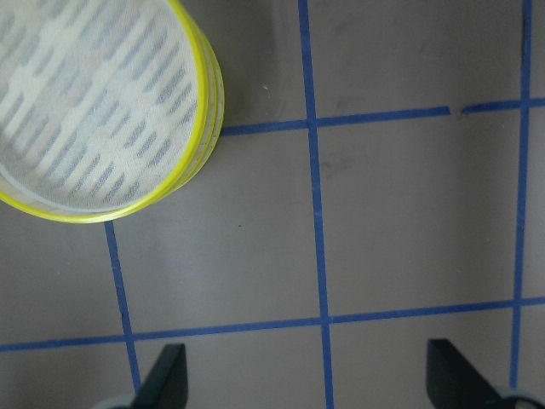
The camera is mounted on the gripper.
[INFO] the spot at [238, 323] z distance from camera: 48.5 cm.
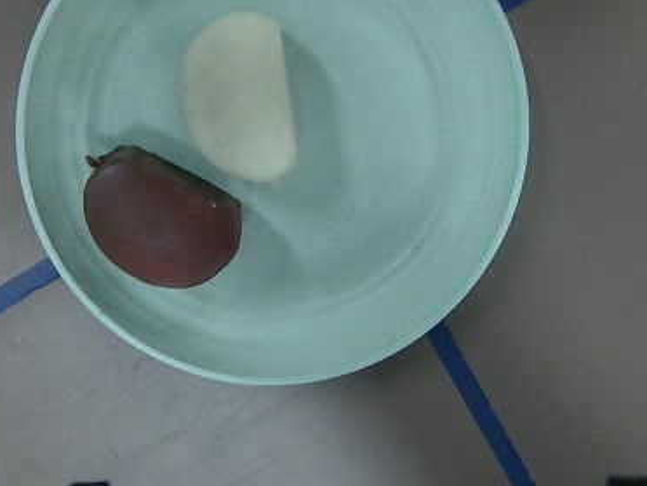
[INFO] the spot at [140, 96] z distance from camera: 31.9 cm.
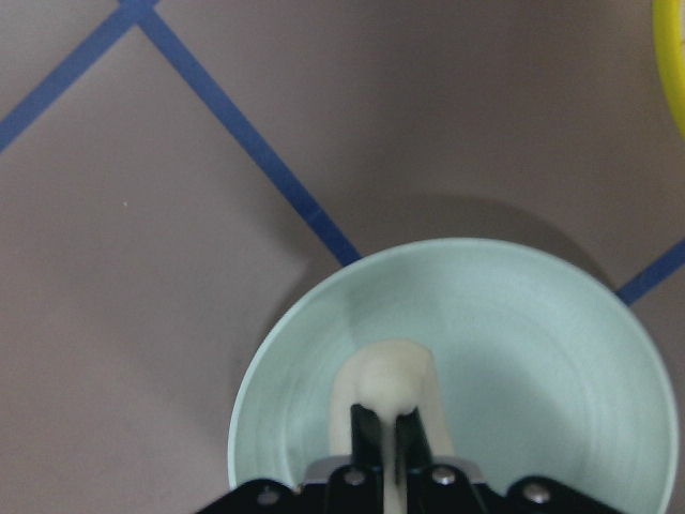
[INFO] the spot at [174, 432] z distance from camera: 24.4 cm.
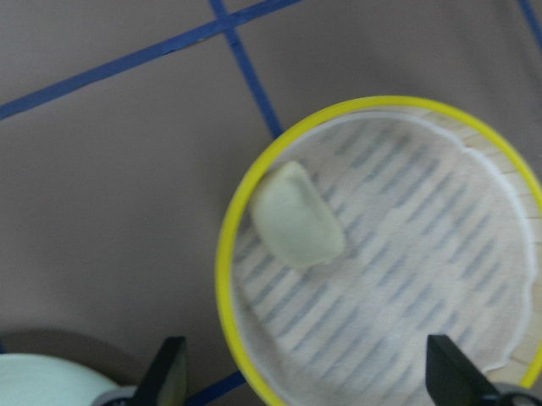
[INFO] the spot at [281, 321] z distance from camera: 27.1 cm.
